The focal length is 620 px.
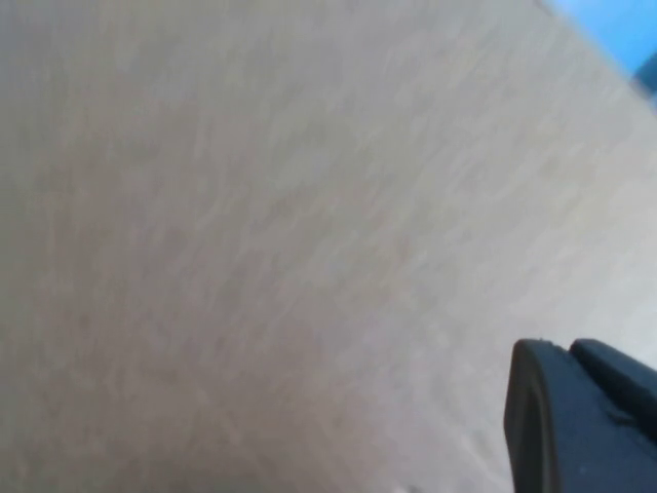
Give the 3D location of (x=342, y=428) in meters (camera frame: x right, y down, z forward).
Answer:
(0.002, 0.034, 0.119)

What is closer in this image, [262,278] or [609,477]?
[609,477]

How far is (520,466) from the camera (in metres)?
0.109

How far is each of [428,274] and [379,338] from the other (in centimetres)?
2.2

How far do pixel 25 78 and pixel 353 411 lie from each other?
0.096 m

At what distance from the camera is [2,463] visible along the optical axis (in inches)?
3.84

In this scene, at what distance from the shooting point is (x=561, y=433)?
3.35 inches

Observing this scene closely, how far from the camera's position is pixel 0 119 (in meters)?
0.124

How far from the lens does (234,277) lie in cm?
12.5

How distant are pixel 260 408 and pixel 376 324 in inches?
1.23

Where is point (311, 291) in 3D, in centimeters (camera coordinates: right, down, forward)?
(-0.4, 0.8, 13.1)

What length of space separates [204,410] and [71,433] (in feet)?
0.072

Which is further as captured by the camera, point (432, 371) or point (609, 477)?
point (432, 371)

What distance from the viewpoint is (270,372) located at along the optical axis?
119mm

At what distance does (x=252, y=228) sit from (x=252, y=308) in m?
0.019

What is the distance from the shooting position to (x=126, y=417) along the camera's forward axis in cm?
10.7

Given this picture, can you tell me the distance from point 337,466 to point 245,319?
0.032 metres

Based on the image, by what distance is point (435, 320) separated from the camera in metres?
0.138

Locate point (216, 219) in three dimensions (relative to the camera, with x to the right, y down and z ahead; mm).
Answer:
(-24, -7, 130)

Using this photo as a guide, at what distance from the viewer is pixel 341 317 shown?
130 millimetres
